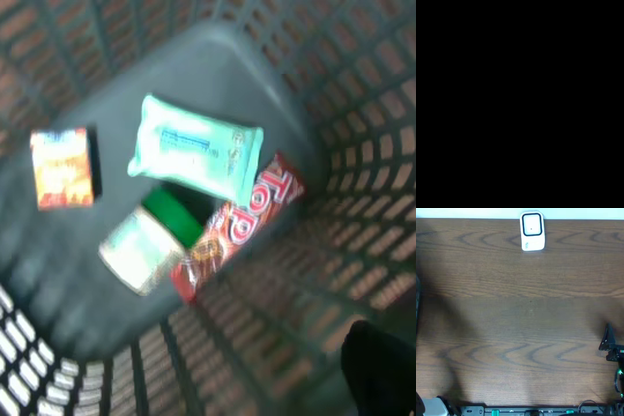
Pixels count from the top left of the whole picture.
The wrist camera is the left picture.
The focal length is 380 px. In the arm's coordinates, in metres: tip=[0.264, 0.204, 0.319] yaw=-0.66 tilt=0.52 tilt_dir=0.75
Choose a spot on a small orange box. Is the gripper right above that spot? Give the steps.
Small orange box: pixel (63, 168)
Spot straight below the gripper: (136, 263)
Error right in the image ≈ -0.070 m
Error up in the image ≈ 0.089 m
Image right, in the arm's axes = (cos(yaw), sin(yaw)) = (cos(-0.66), sin(-0.66)) = (0.790, -0.613)
Image up, in the arm's axes = (-sin(yaw), cos(yaw)) = (0.613, 0.790)
Move = error right × image right + error up × image up = -0.070 × (0.790, -0.613) + 0.089 × (0.613, 0.790) = (-0.001, 0.113) m
New position = tip + move = (0.264, 0.204) + (-0.001, 0.113) = (0.263, 0.317) m
Length of the move = √((-0.001)² + 0.113²) = 0.113 m
Lined up (within 0.02 m)? 0.113 ≥ 0.02, so no
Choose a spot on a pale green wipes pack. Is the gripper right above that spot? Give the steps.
Pale green wipes pack: pixel (194, 144)
Spot straight below the gripper: (136, 263)
Error right in the image ≈ 0.057 m
Error up in the image ≈ 0.115 m
Image right, in the arm's axes = (cos(yaw), sin(yaw)) = (cos(-0.66), sin(-0.66)) = (0.790, -0.613)
Image up, in the arm's axes = (-sin(yaw), cos(yaw)) = (0.613, 0.790)
Move = error right × image right + error up × image up = 0.057 × (0.790, -0.613) + 0.115 × (0.613, 0.790) = (0.116, 0.056) m
New position = tip + move = (0.264, 0.204) + (0.116, 0.056) = (0.380, 0.260) m
Length of the move = √(0.116² + 0.056²) = 0.129 m
Lined up (within 0.02 m)? 0.129 ≥ 0.02, so no
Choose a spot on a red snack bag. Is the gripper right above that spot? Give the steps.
Red snack bag: pixel (240, 225)
Spot straight below the gripper: (136, 263)
Error right in the image ≈ 0.107 m
Error up in the image ≈ 0.034 m
Image right, in the arm's axes = (cos(yaw), sin(yaw)) = (cos(-0.66), sin(-0.66)) = (0.790, -0.613)
Image up, in the arm's axes = (-sin(yaw), cos(yaw)) = (0.613, 0.790)
Move = error right × image right + error up × image up = 0.107 × (0.790, -0.613) + 0.034 × (0.613, 0.790) = (0.105, -0.039) m
New position = tip + move = (0.264, 0.204) + (0.105, -0.039) = (0.369, 0.165) m
Length of the move = √(0.105² + (-0.039)²) = 0.112 m
Lined up (within 0.02 m)? 0.112 ≥ 0.02, so no
